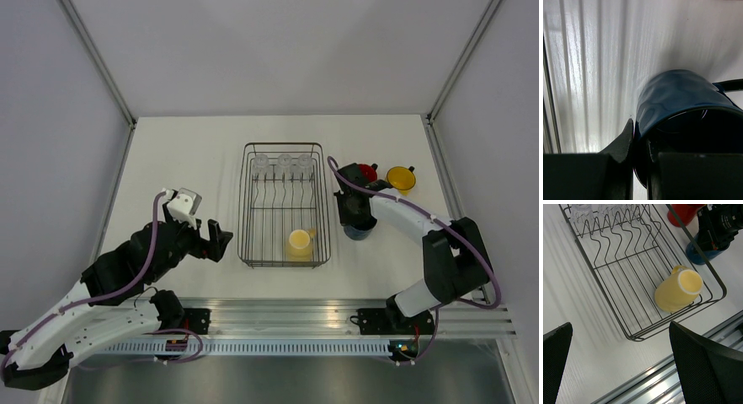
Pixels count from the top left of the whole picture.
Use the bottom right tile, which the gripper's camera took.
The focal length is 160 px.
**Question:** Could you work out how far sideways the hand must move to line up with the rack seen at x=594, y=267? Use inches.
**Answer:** Left by 3 in

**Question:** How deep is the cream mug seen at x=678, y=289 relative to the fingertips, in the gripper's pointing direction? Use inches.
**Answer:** 6 in

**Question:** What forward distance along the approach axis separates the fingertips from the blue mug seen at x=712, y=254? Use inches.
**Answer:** 13 in

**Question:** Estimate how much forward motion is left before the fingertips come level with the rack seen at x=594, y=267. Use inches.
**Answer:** 11 in

